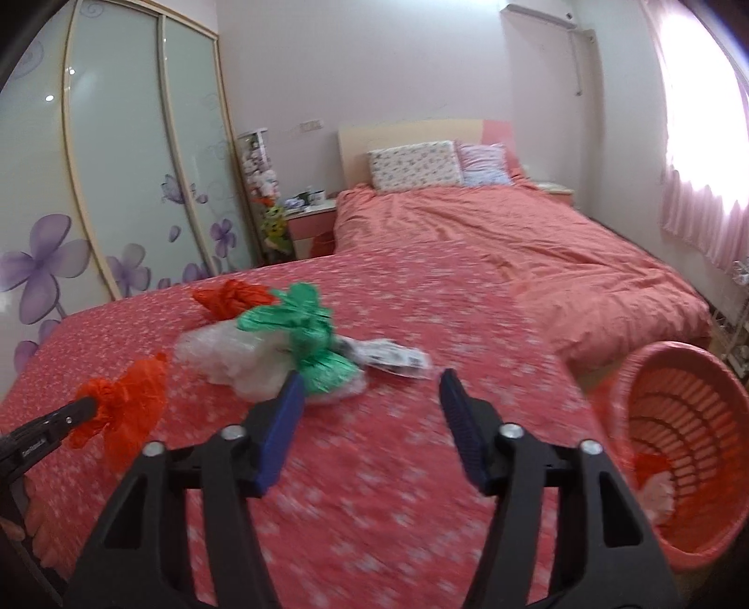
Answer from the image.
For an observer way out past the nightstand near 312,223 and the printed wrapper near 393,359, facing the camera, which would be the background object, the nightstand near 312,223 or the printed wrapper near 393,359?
the printed wrapper
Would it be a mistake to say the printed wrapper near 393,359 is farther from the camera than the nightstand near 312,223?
yes
